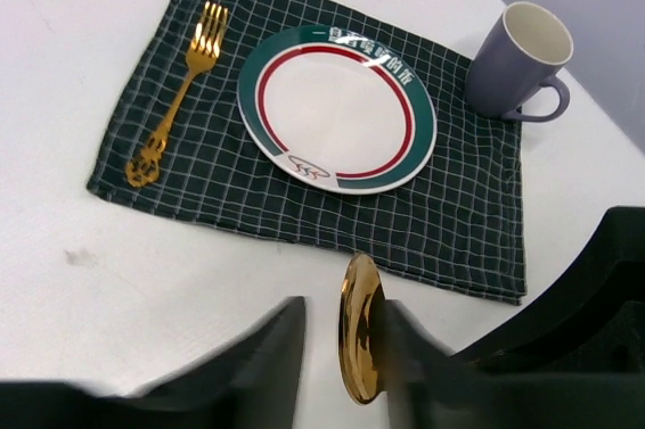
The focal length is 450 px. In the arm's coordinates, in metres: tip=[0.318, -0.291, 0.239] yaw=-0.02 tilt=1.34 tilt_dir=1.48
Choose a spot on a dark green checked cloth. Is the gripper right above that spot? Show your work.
Dark green checked cloth: at (456, 216)
Going straight down, the gripper lands at: (343, 308)
Offset right in the picture ≈ 0.172 m
Offset up in the picture ≈ 0.183 m
Picture right, in the arm's axes = (cos(yaw), sin(yaw)) = (cos(-0.02), sin(-0.02)) = (1.000, -0.020)
Picture up, in the arm's axes = (-sin(yaw), cos(yaw)) = (0.020, 1.000)
Move = offset right · picture right + offset up · picture up = 0.172 · (1.000, -0.020) + 0.183 · (0.020, 1.000) = (0.176, 0.180) m
New position = tip + move = (0.318, -0.291) + (0.176, 0.180) = (0.494, -0.111) m
Length of the move = √(0.176² + 0.180²) = 0.252 m
Lined up (within 0.02 m)? 0.252 ≥ 0.02, so no
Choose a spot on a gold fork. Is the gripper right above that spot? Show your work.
Gold fork: at (177, 97)
Going straight down, the gripper lands at: (343, 308)
Offset right in the picture ≈ -0.105 m
Offset up in the picture ≈ 0.257 m
Picture right, in the arm's axes = (cos(yaw), sin(yaw)) = (cos(-0.02), sin(-0.02)) = (1.000, -0.020)
Picture up, in the arm's axes = (-sin(yaw), cos(yaw)) = (0.020, 1.000)
Move = offset right · picture right + offset up · picture up = -0.105 · (1.000, -0.020) + 0.257 · (0.020, 1.000) = (-0.100, 0.259) m
New position = tip + move = (0.318, -0.291) + (-0.100, 0.259) = (0.218, -0.032) m
Length of the move = √((-0.100)² + 0.259²) = 0.278 m
Lined up (within 0.02 m)? 0.278 ≥ 0.02, so no
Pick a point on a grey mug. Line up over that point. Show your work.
Grey mug: at (519, 63)
Going straight down, the gripper lands at: (343, 308)
Offset right in the picture ≈ 0.204 m
Offset up in the picture ≈ 0.313 m
Picture right, in the arm's axes = (cos(yaw), sin(yaw)) = (cos(-0.02), sin(-0.02)) = (1.000, -0.020)
Picture up, in the arm's axes = (-sin(yaw), cos(yaw)) = (0.020, 1.000)
Move = offset right · picture right + offset up · picture up = 0.204 · (1.000, -0.020) + 0.313 · (0.020, 1.000) = (0.210, 0.309) m
New position = tip + move = (0.318, -0.291) + (0.210, 0.309) = (0.528, 0.018) m
Length of the move = √(0.210² + 0.309²) = 0.374 m
Lined up to begin with (within 0.02 m)? 0.374 ≥ 0.02, so no
